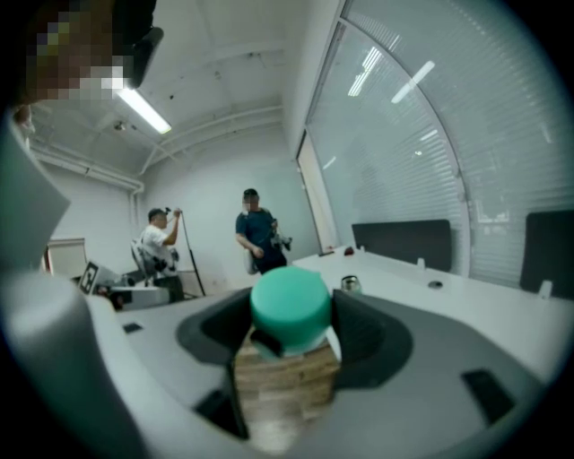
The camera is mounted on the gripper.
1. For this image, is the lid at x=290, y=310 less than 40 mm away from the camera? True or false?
False.
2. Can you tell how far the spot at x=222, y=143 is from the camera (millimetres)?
2709 mm.
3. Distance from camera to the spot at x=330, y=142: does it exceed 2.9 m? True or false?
False.
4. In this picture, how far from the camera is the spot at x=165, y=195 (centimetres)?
253.2 cm.
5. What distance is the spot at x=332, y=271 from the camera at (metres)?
0.908 m.
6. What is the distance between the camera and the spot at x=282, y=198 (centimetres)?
247.5 cm.
